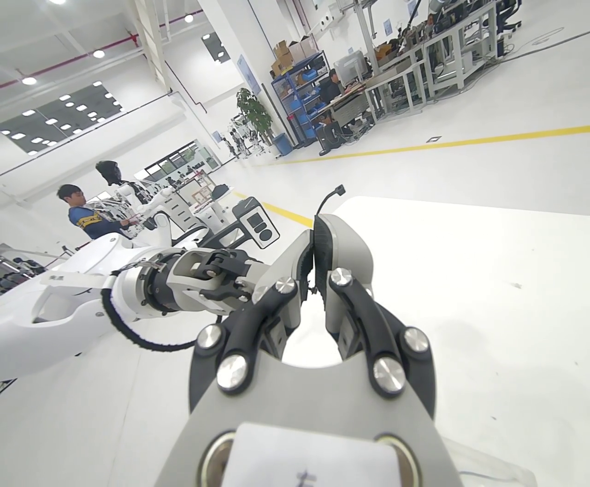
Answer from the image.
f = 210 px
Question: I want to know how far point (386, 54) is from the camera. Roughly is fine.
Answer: 141 in

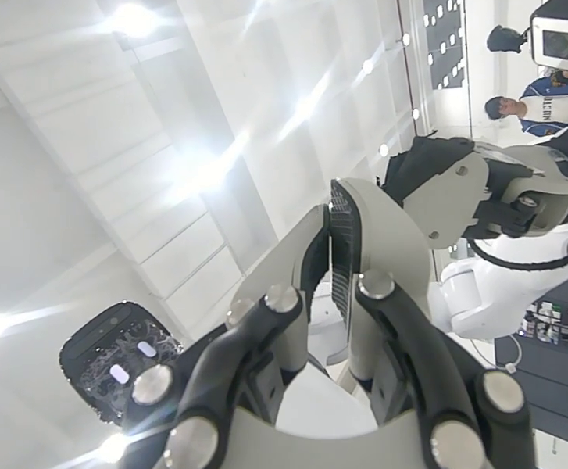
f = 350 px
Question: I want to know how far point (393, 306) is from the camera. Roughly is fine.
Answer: 3 in

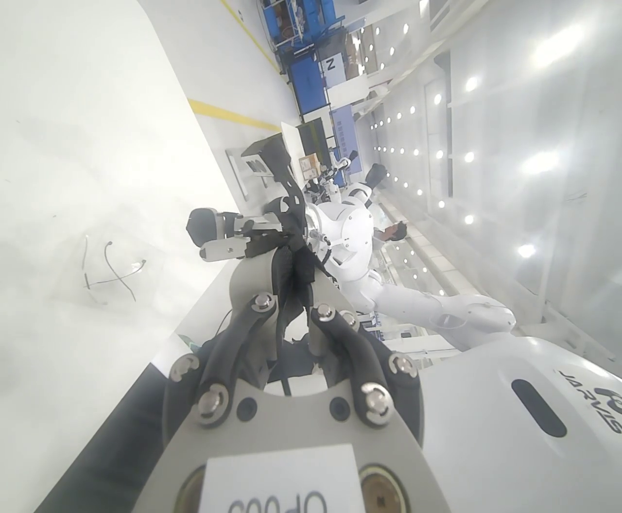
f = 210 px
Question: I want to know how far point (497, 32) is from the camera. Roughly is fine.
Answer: 141 in

